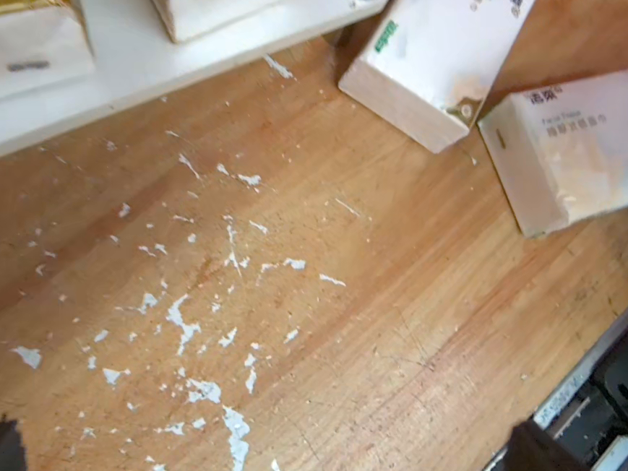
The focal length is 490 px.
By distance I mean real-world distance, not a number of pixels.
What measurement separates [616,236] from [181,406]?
1.155 ft

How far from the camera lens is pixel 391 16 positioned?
0.339 metres

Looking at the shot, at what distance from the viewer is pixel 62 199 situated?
312 mm

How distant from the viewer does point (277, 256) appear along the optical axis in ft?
1.130

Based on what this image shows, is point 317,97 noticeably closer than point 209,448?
No

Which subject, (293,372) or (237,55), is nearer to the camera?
(237,55)

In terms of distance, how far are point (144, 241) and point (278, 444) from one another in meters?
0.150

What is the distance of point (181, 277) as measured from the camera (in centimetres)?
32.5

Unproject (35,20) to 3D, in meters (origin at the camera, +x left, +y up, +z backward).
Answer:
(0.129, 0.093, -0.201)

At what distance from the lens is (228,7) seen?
0.272 meters

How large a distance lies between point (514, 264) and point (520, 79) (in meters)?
0.150

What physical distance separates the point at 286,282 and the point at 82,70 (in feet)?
0.605

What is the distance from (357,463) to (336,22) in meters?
0.271

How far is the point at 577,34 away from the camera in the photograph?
0.450 metres

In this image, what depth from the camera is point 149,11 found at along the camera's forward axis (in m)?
0.280

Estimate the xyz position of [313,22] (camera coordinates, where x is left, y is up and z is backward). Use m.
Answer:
(0.001, 0.132, -0.309)

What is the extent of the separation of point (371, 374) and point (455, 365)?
2.40 inches

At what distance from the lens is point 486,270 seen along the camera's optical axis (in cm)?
38.4

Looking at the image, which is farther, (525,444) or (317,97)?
(317,97)

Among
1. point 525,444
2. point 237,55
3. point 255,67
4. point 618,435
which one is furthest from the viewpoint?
point 618,435

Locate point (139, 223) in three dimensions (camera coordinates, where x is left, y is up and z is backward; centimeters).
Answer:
(12.1, 0.8, -32.3)

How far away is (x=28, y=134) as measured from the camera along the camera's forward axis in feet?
0.833

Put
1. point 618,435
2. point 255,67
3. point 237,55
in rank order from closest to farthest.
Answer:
point 237,55, point 255,67, point 618,435
